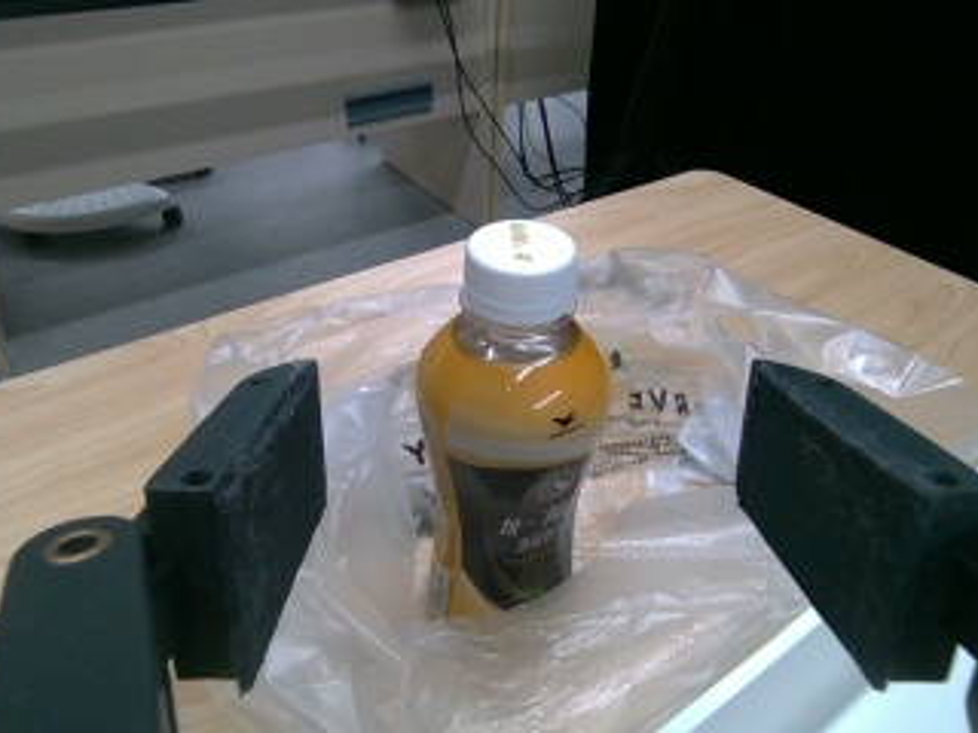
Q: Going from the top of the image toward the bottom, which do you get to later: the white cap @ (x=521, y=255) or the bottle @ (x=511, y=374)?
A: the bottle
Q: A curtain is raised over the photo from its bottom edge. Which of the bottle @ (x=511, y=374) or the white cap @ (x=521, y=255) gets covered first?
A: the bottle
